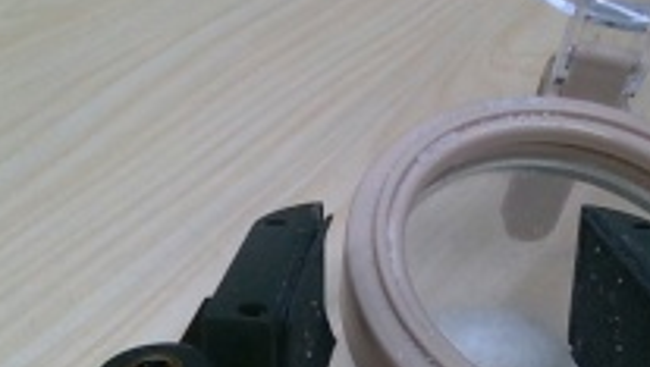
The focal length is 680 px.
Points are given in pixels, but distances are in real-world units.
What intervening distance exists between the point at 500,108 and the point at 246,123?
0.496 ft

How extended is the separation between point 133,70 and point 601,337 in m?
0.241

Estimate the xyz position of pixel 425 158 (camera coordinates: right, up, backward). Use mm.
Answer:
(17, 4, -114)

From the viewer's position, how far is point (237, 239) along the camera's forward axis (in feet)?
0.754

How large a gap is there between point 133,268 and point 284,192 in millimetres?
57

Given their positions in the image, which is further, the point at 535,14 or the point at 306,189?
the point at 535,14

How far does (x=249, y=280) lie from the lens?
3.37 inches

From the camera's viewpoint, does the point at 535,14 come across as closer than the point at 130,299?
No

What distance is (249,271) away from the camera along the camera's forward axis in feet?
0.289

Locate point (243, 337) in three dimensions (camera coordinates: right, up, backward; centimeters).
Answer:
(-0.9, -1.7, -7.7)

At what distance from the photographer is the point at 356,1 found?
1.089ft

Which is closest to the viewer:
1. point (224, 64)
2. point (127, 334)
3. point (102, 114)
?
point (127, 334)

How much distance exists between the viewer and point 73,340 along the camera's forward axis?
0.204 m

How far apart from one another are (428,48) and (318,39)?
4.8 cm

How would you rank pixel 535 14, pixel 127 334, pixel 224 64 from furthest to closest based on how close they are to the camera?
pixel 535 14
pixel 224 64
pixel 127 334

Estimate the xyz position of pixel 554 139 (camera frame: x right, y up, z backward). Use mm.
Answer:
(47, 9, -135)

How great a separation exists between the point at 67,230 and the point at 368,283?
0.165 m

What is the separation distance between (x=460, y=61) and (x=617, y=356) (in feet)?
0.752

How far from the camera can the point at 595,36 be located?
14.5cm

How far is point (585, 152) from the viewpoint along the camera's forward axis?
0.135m

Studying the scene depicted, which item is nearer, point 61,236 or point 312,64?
point 61,236

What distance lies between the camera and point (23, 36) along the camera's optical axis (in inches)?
12.10

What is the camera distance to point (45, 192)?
9.62 inches
